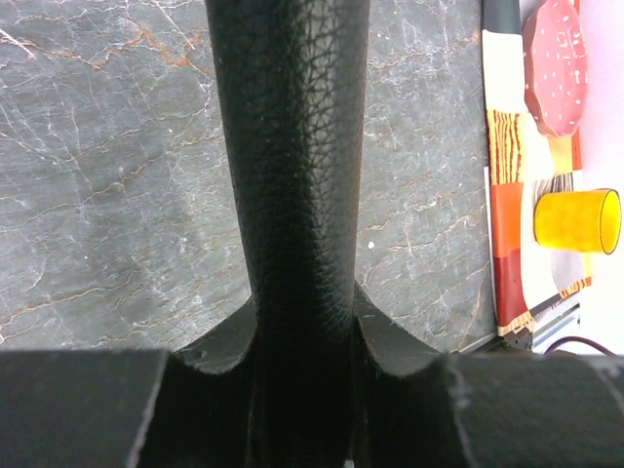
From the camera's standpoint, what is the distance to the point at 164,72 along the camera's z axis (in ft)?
0.782

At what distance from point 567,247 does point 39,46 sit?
61.3 cm

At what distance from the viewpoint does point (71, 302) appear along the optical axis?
215mm

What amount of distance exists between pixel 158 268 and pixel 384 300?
21.7 centimetres

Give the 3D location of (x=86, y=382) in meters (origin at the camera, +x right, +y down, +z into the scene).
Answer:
(-0.020, 0.013, 0.033)

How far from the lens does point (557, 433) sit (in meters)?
0.030

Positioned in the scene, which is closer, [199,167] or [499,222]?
[199,167]

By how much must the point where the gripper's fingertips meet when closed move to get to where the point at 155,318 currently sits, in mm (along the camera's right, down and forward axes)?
(-102, 35, 95)

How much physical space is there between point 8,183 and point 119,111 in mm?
70

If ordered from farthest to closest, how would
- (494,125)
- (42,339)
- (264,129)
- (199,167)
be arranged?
(494,125)
(199,167)
(42,339)
(264,129)

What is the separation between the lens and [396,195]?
0.376 meters

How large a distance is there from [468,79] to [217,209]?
13.45 inches

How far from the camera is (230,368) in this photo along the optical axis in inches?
2.53

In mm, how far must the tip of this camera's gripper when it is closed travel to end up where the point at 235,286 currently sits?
141

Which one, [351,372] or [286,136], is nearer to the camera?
[286,136]

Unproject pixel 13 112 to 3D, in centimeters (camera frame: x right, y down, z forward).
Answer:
(-15.7, -6.3, 19.5)

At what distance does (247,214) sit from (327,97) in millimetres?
27

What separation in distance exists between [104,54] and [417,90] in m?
0.284

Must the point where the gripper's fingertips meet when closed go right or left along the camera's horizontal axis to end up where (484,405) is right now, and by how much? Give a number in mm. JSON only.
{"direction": "right", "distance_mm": 16}

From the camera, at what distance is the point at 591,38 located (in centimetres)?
61.4

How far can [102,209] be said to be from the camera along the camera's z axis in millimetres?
222

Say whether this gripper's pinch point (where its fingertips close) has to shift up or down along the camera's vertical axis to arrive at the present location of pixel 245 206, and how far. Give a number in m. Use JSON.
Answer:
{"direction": "up", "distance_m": 0.024}

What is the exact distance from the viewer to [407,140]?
382 mm

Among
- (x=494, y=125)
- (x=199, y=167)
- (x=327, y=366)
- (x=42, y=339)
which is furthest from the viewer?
(x=494, y=125)

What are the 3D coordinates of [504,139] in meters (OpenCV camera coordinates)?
(0.241, -0.123, 0.490)

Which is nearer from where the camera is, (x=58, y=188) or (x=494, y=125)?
(x=58, y=188)

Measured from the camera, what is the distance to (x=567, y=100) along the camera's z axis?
1.830ft
